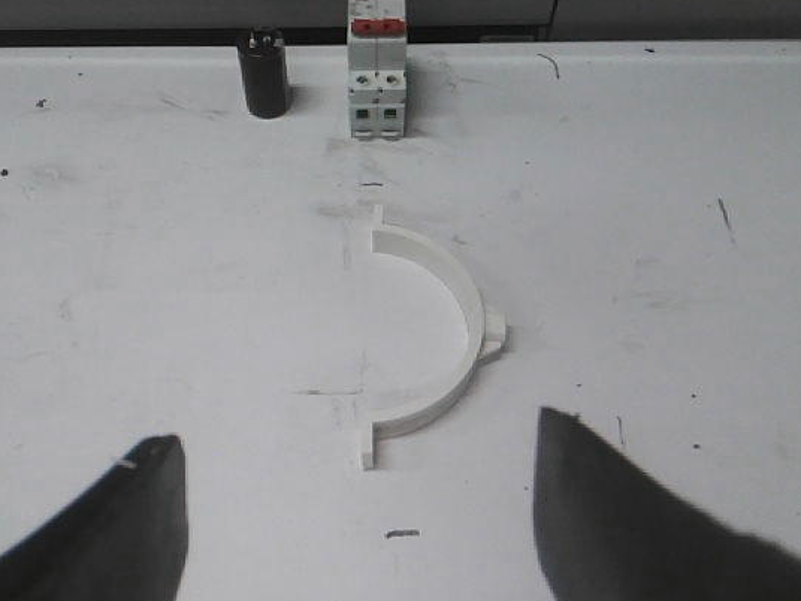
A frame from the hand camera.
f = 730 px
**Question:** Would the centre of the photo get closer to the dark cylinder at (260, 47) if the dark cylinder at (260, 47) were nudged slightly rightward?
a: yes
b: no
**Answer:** a: yes

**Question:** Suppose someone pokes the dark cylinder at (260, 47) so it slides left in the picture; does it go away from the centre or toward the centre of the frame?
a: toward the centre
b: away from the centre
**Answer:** b: away from the centre

